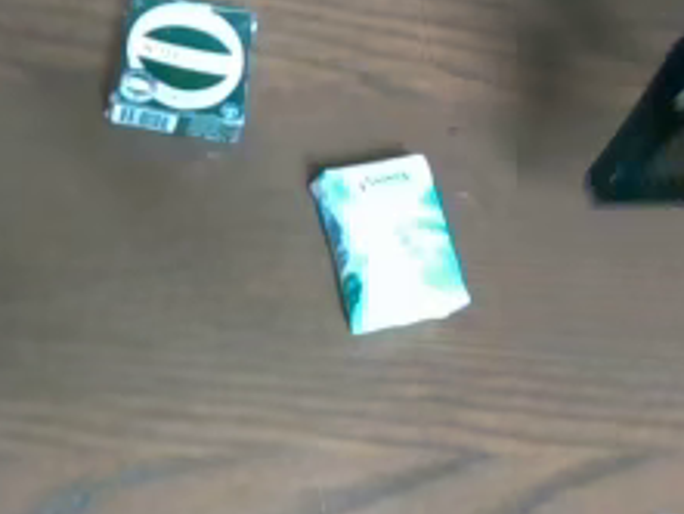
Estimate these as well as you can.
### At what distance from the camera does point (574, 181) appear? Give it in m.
It's 0.548 meters away.

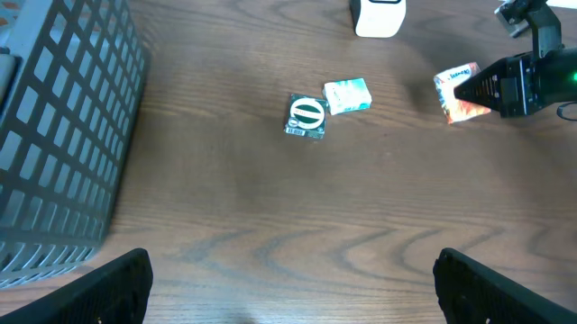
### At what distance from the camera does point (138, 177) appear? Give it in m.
It's 0.432 meters away.

